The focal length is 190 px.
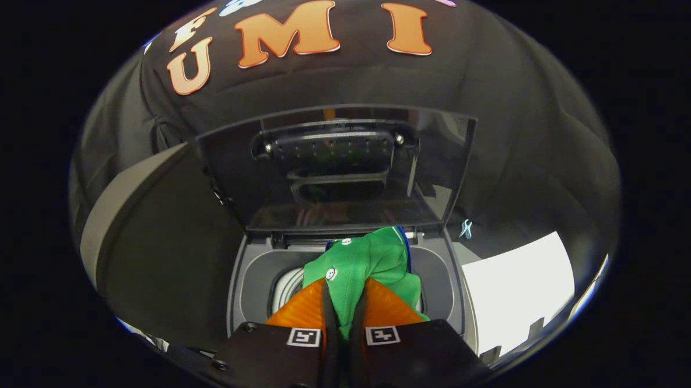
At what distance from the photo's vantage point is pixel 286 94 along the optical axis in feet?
2.050

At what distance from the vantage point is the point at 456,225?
1.077 m

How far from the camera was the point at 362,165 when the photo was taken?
0.248 m

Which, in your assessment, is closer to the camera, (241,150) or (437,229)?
(241,150)

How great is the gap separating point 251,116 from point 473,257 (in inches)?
62.44

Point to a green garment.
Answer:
[368,264]

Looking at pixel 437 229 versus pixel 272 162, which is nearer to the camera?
pixel 272 162

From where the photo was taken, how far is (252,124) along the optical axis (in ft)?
0.681

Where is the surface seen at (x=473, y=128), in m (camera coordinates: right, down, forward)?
(0.172, -0.104, 0.200)

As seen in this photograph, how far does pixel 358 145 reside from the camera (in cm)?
22.8

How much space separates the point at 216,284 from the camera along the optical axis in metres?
0.260

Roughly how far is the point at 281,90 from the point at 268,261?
2.240 feet

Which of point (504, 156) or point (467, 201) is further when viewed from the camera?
point (467, 201)

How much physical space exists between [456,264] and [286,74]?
82.5cm

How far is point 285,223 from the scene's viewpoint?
1.073 ft

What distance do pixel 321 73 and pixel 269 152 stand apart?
0.552 m

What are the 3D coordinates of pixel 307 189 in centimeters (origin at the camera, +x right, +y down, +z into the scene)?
(-5.6, -0.9, 27.7)

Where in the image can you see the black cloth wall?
(520, 119)

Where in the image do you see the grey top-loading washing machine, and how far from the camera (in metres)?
[252,276], 0.294 metres

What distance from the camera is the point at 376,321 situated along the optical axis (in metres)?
0.076
